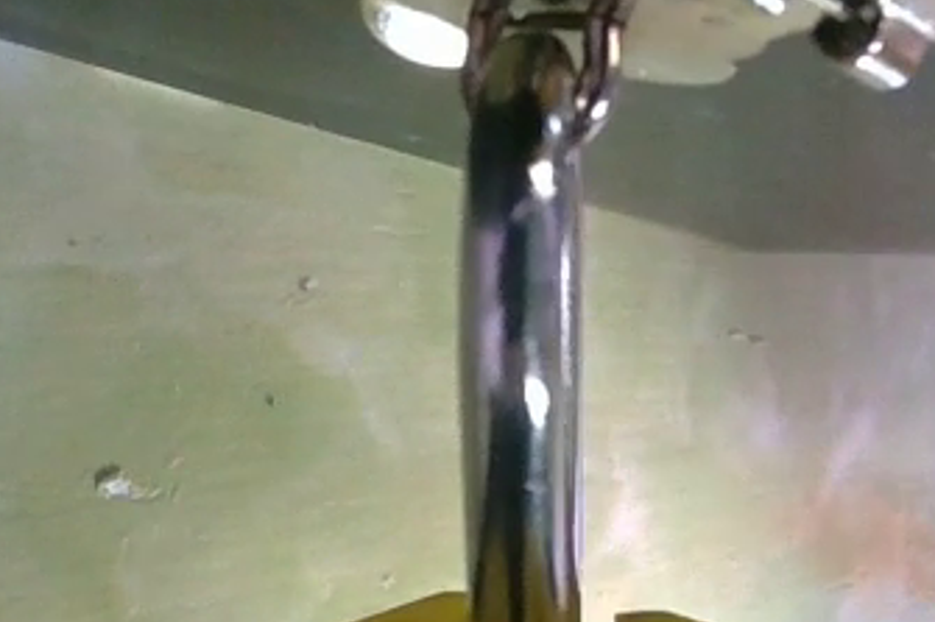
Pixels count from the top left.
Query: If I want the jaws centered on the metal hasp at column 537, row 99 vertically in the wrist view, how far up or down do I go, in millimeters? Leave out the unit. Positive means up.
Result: 50
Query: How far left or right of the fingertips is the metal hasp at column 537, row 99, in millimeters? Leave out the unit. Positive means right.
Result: -1
